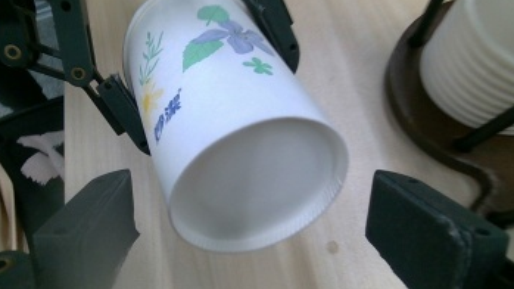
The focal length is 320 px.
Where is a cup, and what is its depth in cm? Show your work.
Pixel: (249, 154)
Opposite edges: (148, 139), (304, 90)
Span in the image = sqrt((304 - 148)**2 + (139 - 90)**2) = 164 px
Actual span ~ 4.6 cm
Depth = focal length * actual span / span in the image = 320 * 4.6 / 164 = 9.0 cm
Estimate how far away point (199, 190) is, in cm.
8.8
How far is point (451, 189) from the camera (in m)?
0.162
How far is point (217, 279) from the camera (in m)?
0.170
